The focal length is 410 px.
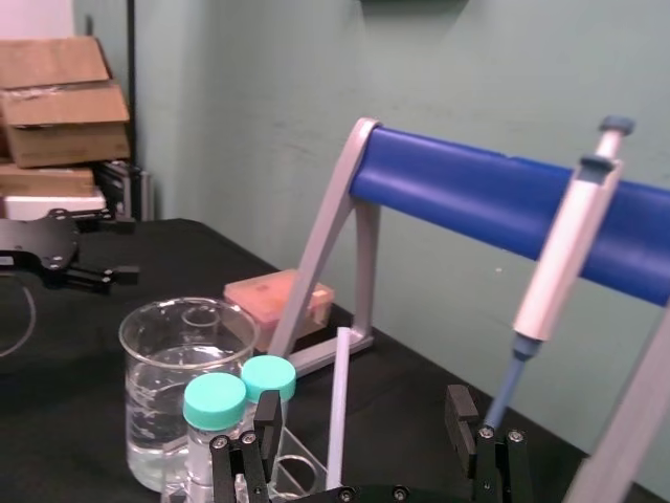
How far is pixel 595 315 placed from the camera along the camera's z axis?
0.614 m

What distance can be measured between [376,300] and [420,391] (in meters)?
0.472

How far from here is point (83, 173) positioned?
161.7 centimetres

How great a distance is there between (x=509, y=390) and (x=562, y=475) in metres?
0.177

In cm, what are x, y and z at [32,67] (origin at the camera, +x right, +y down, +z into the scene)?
(-110.7, -68.9, 147.8)

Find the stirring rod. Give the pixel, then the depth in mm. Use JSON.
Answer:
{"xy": [337, 409], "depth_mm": 213}

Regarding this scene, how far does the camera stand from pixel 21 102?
4.794 feet

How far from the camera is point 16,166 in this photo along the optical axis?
5.335 ft

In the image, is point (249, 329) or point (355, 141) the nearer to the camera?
point (249, 329)

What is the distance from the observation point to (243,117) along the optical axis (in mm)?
1180

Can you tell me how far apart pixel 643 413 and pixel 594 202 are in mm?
127

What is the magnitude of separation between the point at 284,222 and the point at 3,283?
66.8 centimetres

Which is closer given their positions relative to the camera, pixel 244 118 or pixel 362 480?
pixel 362 480

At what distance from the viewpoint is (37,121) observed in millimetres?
1490

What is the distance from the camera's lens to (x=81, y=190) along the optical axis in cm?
160.9

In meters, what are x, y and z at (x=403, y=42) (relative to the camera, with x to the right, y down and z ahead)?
(0.122, -0.410, 0.778)

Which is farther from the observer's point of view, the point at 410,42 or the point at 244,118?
the point at 244,118

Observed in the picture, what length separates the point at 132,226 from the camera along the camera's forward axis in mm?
444
